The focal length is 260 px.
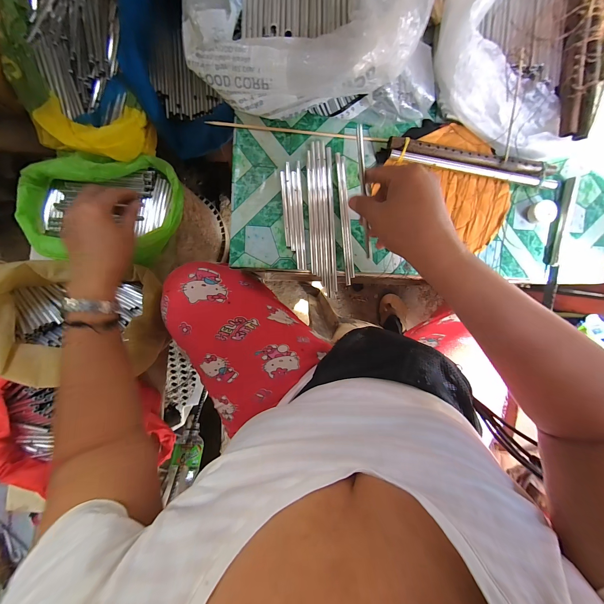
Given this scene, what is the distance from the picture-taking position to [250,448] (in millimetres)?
235

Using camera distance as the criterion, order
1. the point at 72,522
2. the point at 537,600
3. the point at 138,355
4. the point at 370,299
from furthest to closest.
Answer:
the point at 370,299
the point at 138,355
the point at 72,522
the point at 537,600

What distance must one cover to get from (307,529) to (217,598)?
64 millimetres

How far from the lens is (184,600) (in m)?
0.15

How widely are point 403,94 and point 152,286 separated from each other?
1.444 feet

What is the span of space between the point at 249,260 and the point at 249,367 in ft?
0.51

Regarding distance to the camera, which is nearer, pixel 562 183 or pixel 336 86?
pixel 336 86

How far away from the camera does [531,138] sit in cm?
32.7

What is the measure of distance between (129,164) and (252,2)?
0.934ft

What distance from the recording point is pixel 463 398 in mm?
357

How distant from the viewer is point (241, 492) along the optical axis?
20.8cm

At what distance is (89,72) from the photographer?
411mm

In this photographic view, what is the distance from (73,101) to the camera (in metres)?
0.41

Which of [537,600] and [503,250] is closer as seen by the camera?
[537,600]

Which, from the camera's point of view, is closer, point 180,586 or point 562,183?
point 180,586

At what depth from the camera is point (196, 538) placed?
0.18 m

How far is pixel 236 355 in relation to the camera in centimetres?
37.0

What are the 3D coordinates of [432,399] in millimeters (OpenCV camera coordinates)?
(168, 126, 331)

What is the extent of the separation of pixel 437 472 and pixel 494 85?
418 mm

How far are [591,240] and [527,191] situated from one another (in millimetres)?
120

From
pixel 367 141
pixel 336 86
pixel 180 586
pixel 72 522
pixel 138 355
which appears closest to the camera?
pixel 180 586

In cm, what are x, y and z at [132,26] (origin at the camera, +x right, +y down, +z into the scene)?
(-24.7, -40.0, 37.4)

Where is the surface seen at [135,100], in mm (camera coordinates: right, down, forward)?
(-264, -318, 407)
